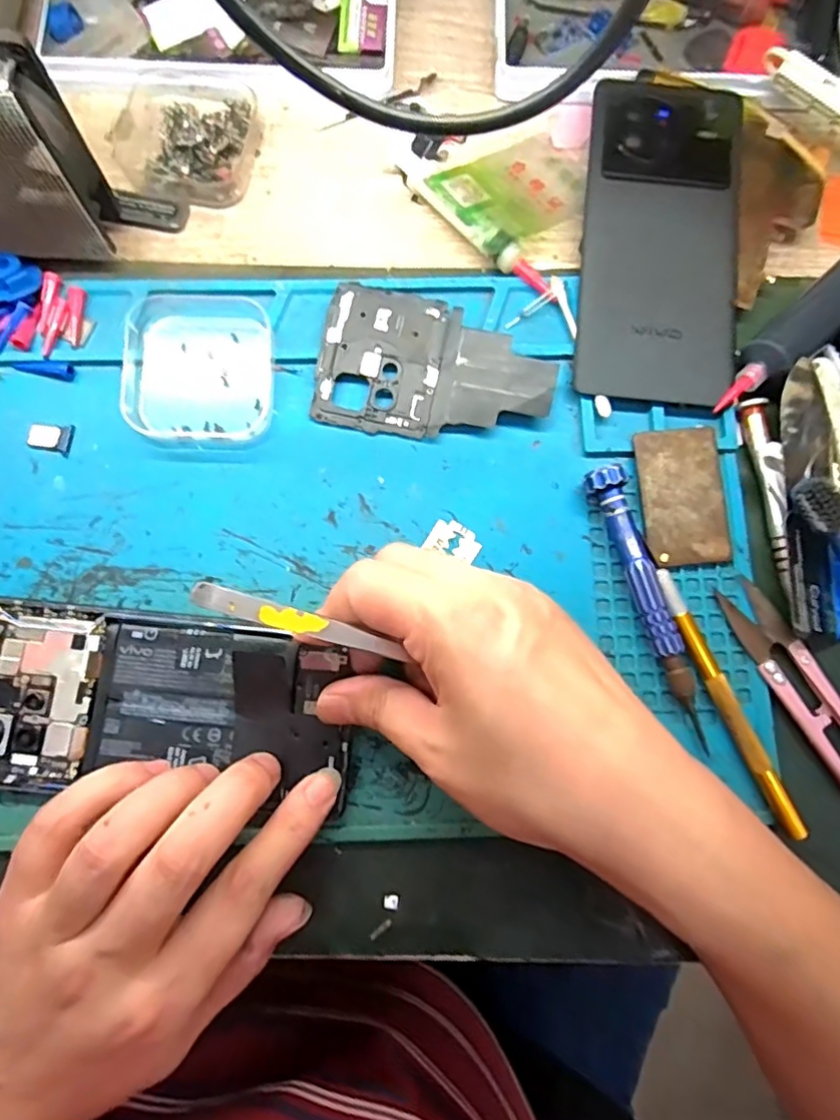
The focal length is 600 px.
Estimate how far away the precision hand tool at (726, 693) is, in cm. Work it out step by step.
Opposite edges: (657, 571), (800, 840)
Physical size across the line of sight ≈ 12.5 cm
Size in the image = √((800 − 657)² + (840 − 571)²) = 305 px
Depth = focal length × physical size / size in the image = 600 × 12.5 / 305 = 24.6 cm
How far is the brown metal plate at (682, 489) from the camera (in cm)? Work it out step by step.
Opposite edges: (673, 430), (692, 566)
Physical size across the line of sight ≈ 6.1 cm
Size in the image = √((692 − 673)² + (566 − 430)²) = 137 px
Depth = focal length × physical size / size in the image = 600 × 6.1 / 137 = 26.7 cm
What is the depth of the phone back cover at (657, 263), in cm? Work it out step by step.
Opposite edges: (668, 84), (649, 403)
Physical size across the line of sight ≈ 15.0 cm
Size in the image = √((668 − 649)² + (403 − 84)²) = 320 px
Depth = focal length × physical size / size in the image = 600 × 15.0 / 320 = 28.1 cm
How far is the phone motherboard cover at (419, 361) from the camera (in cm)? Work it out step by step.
Opposite edges: (319, 350), (555, 390)
Physical size across the line of sight ≈ 10.8 cm
Size in the image = √((555 − 319)² + (390 − 350)²) = 239 px
Depth = focal length × physical size / size in the image = 600 × 10.8 / 239 = 27.1 cm
